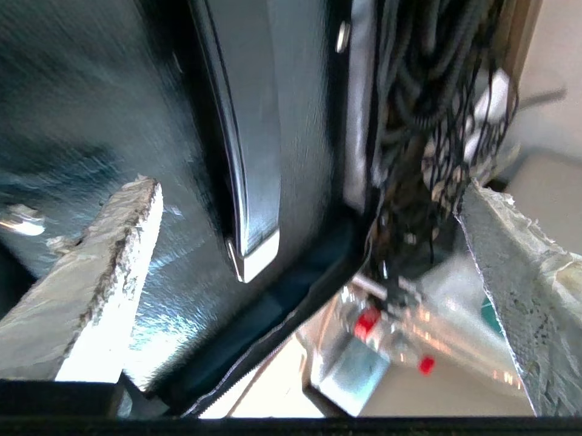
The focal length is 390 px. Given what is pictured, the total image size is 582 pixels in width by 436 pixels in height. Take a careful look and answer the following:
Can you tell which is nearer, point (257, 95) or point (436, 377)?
point (257, 95)

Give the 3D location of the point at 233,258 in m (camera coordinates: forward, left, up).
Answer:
(0.190, 0.028, -0.020)

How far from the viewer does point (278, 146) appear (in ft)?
0.506

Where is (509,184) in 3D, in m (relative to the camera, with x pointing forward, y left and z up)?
(0.832, -0.459, 0.069)

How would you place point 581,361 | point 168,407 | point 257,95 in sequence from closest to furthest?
1. point 581,361
2. point 257,95
3. point 168,407

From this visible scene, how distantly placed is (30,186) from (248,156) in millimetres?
69

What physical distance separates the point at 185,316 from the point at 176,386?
49 mm

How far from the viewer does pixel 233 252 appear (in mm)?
184

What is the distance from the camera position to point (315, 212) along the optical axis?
0.814 feet

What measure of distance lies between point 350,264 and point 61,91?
0.204 meters

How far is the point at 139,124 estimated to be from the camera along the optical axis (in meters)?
0.122

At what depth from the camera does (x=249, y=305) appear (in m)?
0.234

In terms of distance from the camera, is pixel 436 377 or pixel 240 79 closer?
pixel 240 79

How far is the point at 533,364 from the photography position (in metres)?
0.088

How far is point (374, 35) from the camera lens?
0.590 feet

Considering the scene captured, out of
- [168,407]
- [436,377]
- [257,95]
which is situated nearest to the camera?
[257,95]

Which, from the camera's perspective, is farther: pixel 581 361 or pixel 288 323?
pixel 288 323

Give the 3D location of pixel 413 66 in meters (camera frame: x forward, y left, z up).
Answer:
(0.484, -0.151, 0.187)

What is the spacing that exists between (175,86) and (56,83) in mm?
35

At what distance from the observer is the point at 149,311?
168 millimetres

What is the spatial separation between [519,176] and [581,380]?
34.62 inches

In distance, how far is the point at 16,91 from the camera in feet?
0.307

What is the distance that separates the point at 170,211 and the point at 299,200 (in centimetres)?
9.3
